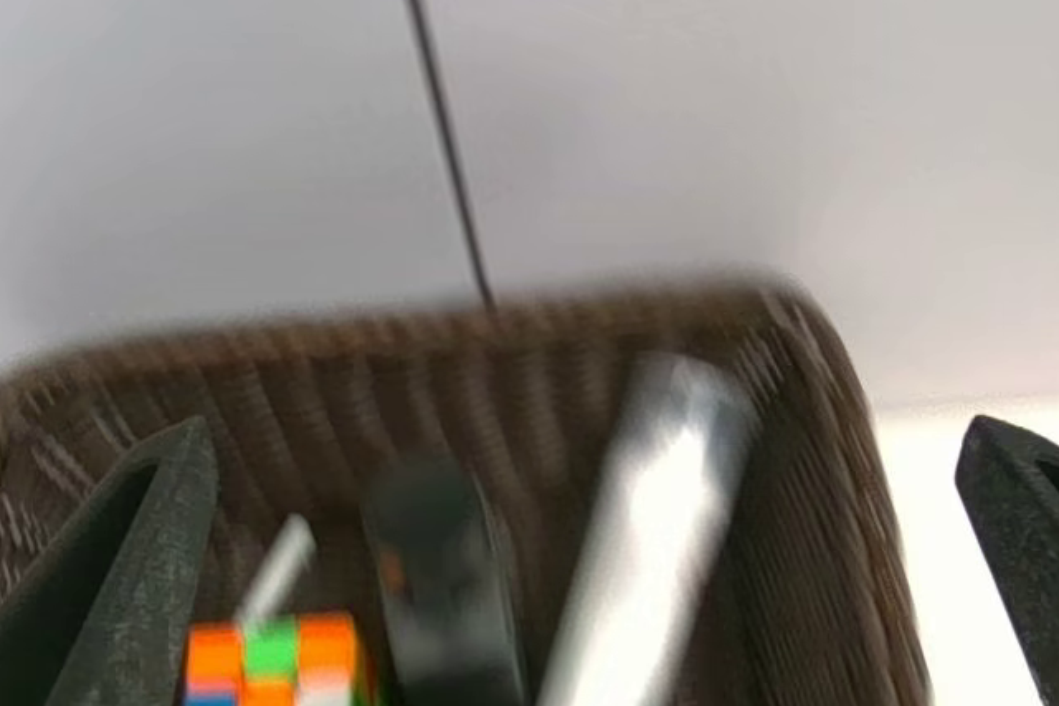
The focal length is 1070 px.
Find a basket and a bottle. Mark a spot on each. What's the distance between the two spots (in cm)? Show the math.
Basket: pixel (845, 553), depth ~ 31.1 cm
Bottle: pixel (443, 619), depth ~ 30.4 cm
Difference across the image ~ 11.8 cm
Depth difference = 31.1 - 30.4 = 0.7 cm
Straight-line distance = sqrt(difference across the image**2 + depth difference**2) = sqrt(11.8**2 + 0.7**2) = 11.8 cm
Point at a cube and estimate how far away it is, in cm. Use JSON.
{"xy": [271, 698], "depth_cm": 34.4}
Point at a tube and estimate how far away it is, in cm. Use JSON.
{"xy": [633, 601], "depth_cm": 38.5}
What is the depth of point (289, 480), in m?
0.43
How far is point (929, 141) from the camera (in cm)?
31.9
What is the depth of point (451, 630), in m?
0.31
